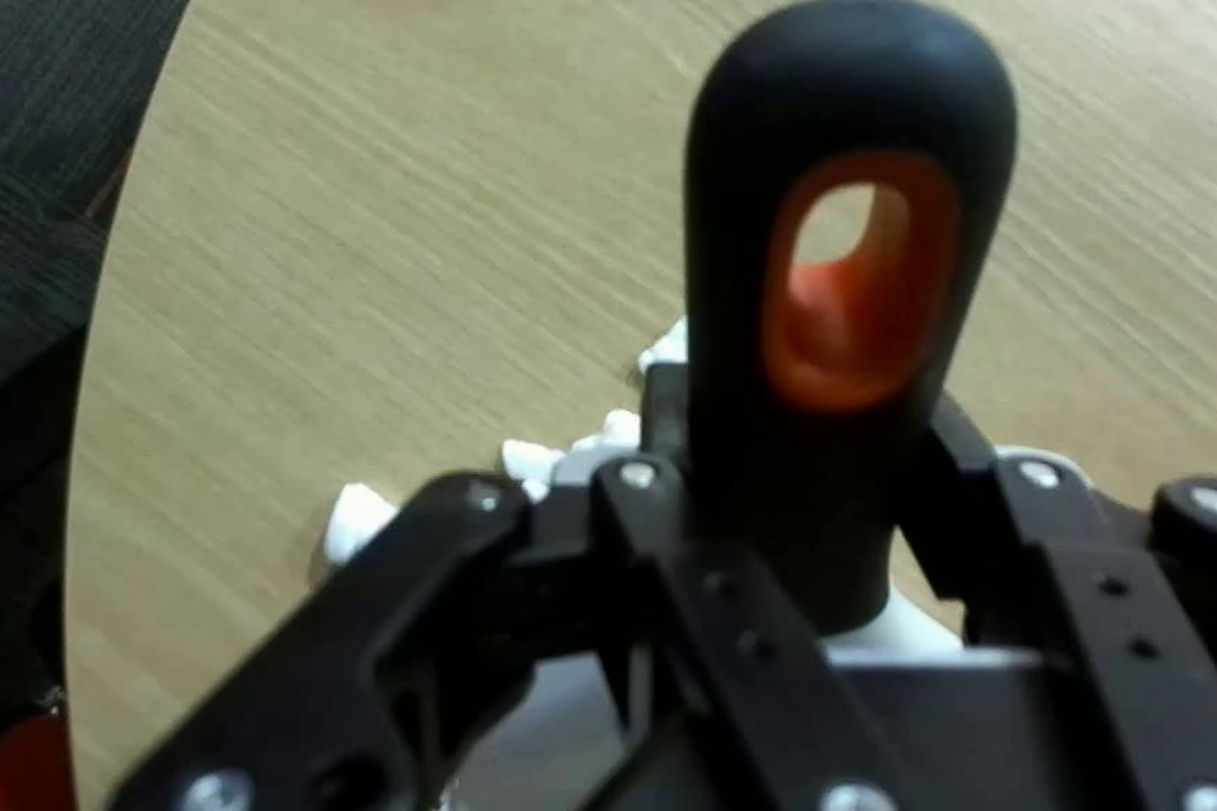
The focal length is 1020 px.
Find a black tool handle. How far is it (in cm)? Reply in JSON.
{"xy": [856, 96], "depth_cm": 10.0}
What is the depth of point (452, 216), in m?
0.33
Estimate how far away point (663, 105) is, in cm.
33.3
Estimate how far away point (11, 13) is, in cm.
115.0
